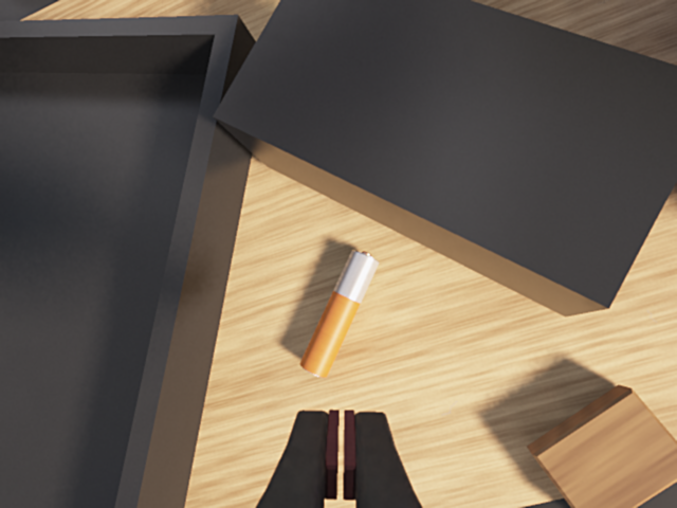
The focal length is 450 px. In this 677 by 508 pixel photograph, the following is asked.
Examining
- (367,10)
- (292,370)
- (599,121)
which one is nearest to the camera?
(599,121)

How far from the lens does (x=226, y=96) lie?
0.141 m

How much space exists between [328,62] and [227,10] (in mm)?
95

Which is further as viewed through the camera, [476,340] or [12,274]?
[12,274]

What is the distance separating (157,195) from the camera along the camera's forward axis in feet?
0.618

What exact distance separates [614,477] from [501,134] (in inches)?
3.87

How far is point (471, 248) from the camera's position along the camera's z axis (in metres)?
0.122

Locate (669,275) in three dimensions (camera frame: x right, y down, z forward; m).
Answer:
(0.103, 0.007, 0.141)

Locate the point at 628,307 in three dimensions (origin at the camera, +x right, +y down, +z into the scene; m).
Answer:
(0.091, 0.017, 0.142)

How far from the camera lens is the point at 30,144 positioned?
210 mm

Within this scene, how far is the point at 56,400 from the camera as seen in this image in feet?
0.599

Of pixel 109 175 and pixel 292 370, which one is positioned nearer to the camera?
pixel 292 370

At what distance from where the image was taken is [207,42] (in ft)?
0.556

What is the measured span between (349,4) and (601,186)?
88mm

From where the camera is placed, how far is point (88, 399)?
0.179 meters

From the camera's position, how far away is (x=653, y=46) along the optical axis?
0.507 feet

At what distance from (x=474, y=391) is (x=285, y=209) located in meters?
0.094
